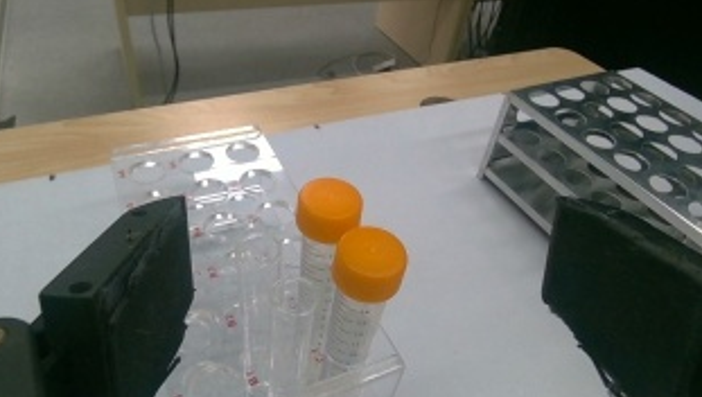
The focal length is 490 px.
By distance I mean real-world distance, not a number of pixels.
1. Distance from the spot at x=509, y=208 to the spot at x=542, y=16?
1224 mm
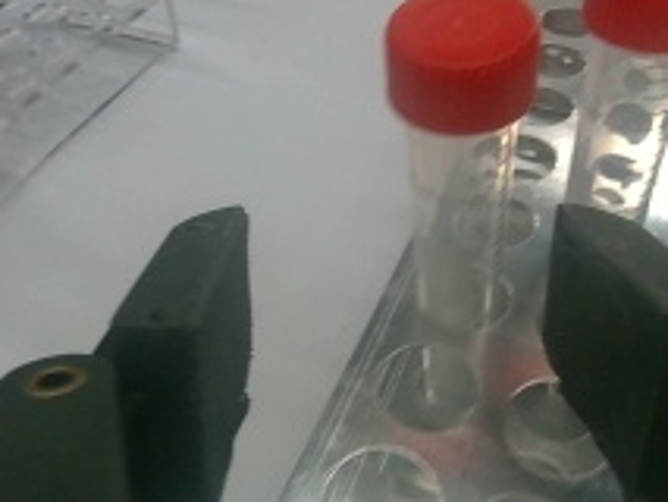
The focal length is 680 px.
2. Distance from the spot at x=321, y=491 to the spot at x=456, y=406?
28 mm
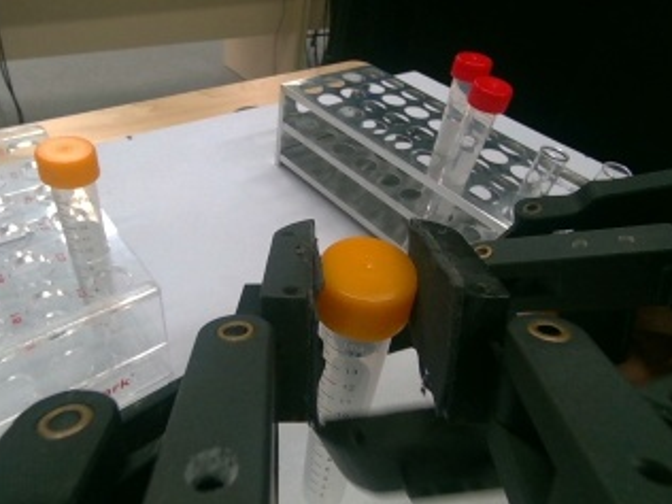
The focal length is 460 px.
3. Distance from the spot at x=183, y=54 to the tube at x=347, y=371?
2564 mm
